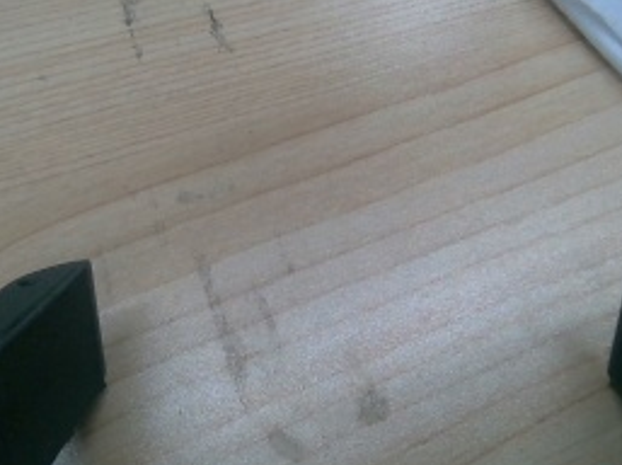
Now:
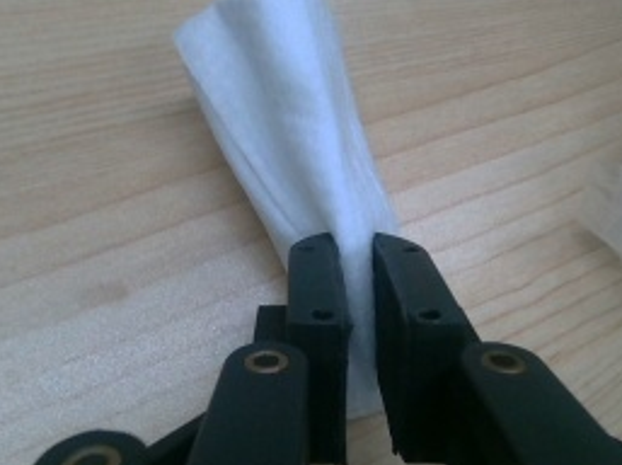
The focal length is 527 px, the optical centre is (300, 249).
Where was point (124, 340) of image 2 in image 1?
[533, 181]
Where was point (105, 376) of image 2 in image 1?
[524, 210]
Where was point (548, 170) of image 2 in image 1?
out of view
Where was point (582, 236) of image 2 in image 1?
out of view
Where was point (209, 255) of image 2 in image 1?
[590, 111]
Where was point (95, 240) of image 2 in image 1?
[484, 102]
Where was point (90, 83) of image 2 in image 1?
out of view
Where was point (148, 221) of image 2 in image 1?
[527, 86]
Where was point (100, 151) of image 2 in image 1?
[468, 34]
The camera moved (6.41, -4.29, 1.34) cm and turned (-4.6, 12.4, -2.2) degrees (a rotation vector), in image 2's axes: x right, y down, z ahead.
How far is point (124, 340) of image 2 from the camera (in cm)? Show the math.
Match in image 1: (533, 181)
Lens distortion: small
With the camera's turn undone = (533, 181) rotated by (4.6, -12.4, 2.2) degrees = (412, 150)
Shift in x = 412 − 124 = 288 px
Pixels from centre = 412 − 300 = 112 px
Depth = (focal length × move right − pixels from centre × move ahead) ÷ shift = (527 × 6.41 − 112 × 1.34) ÷ 288 = (3378.07 − 150.08) ÷ 288 = 3227.99 ÷ 288 = 11.2 cm
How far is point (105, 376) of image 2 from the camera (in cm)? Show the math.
Match in image 1: (524, 210)
Lens distortion: small
With the camera's turn undone = (524, 210) rotated by (4.6, -12.4, 2.2) degrees = (402, 177)
Shift in x = 402 − 105 = 297 px
Pixels from centre = 402 − 300 = 102 px
Depth = (focal length × move right − pixels from centre × move ahead) ÷ shift = (527 × 6.41 − 102 × 1.34) ÷ 297 = (3378.07 − 136.68) ÷ 297 = 3241.39 ÷ 297 = 10.9 cm
